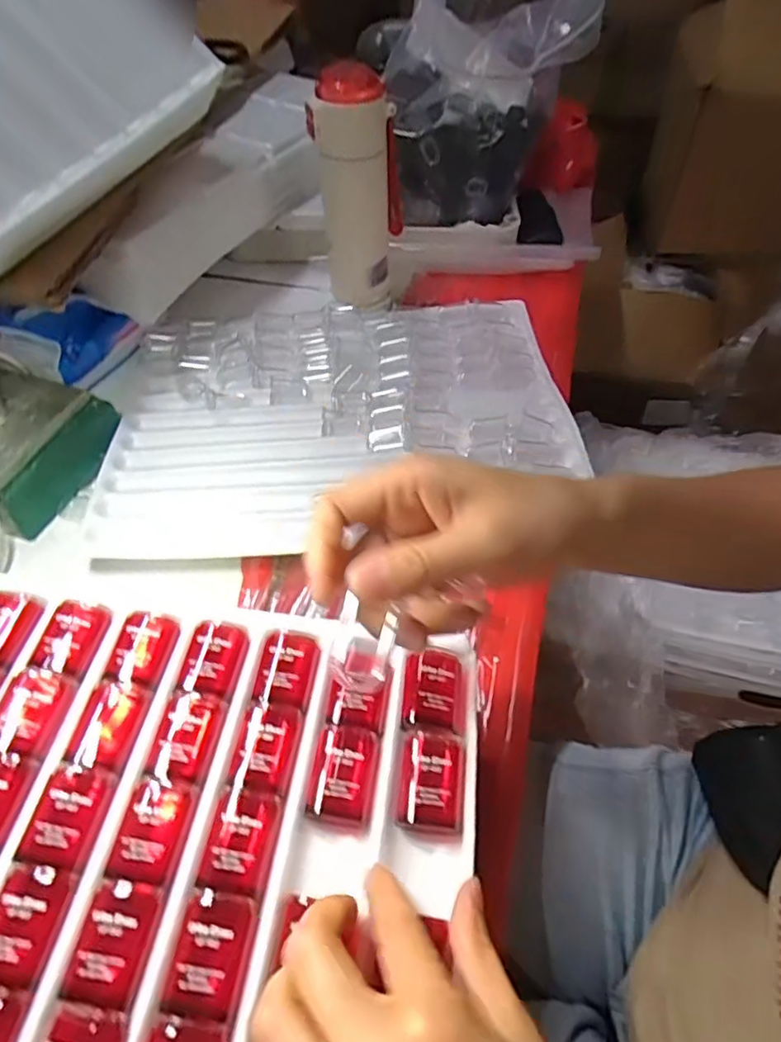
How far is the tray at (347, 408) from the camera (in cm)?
52.7
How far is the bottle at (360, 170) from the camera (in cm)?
58.4
